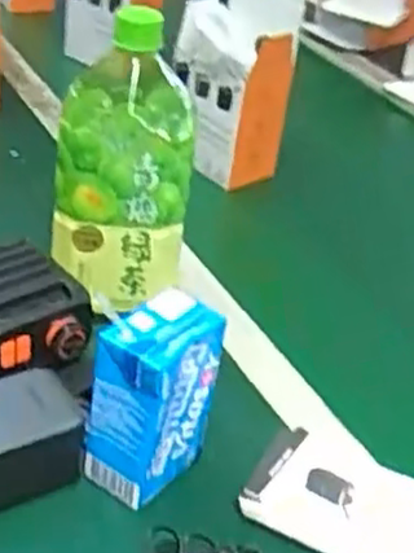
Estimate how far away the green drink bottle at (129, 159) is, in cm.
63.5
